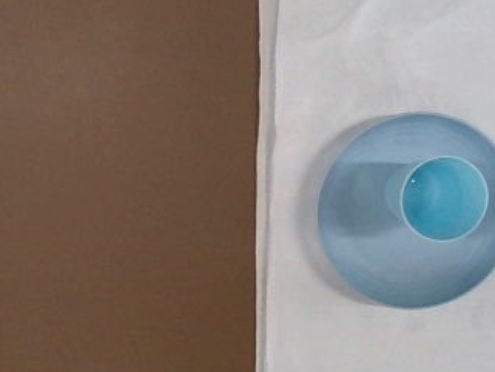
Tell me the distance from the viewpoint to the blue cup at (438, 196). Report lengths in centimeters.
About 58.6 cm
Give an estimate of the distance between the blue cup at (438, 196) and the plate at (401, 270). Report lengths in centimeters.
About 8.5 cm
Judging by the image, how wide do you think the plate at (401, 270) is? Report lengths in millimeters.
About 199 mm
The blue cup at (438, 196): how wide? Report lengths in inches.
About 3.5 in
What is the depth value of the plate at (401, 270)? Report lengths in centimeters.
About 61.6 cm
